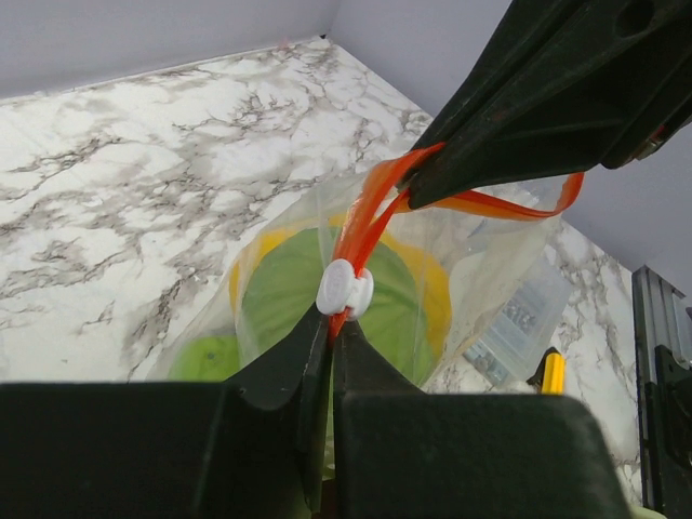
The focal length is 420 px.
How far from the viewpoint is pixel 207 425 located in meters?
0.033

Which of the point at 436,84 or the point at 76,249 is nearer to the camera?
the point at 76,249

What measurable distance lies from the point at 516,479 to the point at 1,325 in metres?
0.333

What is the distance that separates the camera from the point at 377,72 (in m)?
0.817

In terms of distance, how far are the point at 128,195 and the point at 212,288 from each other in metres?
0.117

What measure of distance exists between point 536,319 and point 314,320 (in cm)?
45.0

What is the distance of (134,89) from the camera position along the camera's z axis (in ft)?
1.520

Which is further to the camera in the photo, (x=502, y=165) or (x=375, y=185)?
(x=502, y=165)

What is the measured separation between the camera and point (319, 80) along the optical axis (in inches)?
26.39

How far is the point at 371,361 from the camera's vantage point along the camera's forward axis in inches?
3.66

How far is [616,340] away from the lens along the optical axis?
1.934 ft

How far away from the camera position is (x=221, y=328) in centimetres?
32.7

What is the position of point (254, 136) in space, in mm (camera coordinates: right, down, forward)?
(-113, -153, 505)

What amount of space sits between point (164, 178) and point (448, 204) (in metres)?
0.324

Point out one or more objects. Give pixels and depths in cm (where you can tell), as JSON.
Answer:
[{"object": "zipper", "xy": [372, 212], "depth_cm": 13.2}, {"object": "zip-top bag", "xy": [475, 258]}]

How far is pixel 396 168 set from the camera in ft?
0.451

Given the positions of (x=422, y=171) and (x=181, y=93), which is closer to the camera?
(x=422, y=171)

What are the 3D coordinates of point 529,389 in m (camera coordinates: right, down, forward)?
(0.191, 0.133, 0.447)
